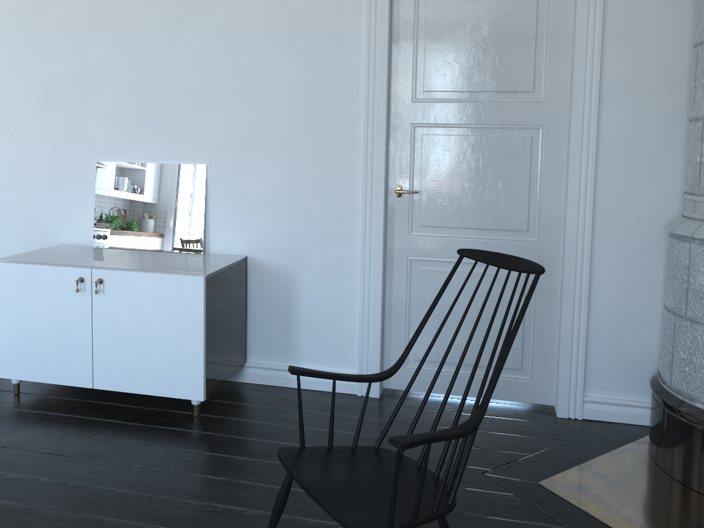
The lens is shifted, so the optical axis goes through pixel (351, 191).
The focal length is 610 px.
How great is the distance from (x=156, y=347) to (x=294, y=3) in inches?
75.3

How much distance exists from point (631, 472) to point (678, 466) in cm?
19

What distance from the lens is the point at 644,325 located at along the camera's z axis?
3010 millimetres

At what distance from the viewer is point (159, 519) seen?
2199 mm

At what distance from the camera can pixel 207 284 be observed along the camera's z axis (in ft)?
30.7

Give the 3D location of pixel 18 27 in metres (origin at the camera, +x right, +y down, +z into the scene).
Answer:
(-2.00, -0.99, 3.62)

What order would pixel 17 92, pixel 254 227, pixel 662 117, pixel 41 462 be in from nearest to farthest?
1. pixel 41 462
2. pixel 662 117
3. pixel 254 227
4. pixel 17 92

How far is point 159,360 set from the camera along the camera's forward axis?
2957 mm

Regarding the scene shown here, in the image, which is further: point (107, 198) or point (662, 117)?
point (107, 198)

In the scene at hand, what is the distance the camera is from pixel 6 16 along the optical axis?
3.63 metres

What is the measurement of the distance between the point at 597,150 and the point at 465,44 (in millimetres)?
852

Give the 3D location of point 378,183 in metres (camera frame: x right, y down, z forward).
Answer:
(0.14, -0.05, 3.21)

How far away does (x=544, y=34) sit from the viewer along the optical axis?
121 inches

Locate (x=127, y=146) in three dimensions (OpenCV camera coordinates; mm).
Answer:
(-1308, -267, 3529)

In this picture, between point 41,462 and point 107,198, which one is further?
point 107,198

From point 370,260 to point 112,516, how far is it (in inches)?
64.7

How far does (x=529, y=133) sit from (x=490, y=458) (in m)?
1.57

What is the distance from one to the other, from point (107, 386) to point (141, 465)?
0.61 metres

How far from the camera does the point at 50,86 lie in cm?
361

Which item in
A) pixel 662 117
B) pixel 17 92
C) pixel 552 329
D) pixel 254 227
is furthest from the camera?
pixel 17 92

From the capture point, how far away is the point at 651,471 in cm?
259

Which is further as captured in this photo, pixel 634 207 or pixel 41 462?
pixel 634 207

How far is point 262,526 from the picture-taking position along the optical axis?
217cm
